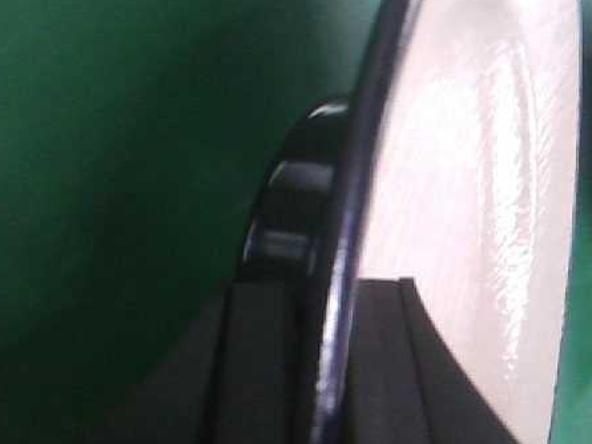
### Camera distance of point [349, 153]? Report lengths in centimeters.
9.4

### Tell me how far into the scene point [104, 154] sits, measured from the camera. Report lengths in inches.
7.1

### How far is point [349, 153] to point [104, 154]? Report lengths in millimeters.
105

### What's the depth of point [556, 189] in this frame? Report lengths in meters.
0.244

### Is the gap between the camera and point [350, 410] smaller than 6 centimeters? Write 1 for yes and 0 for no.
0

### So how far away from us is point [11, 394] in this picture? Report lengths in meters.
0.168

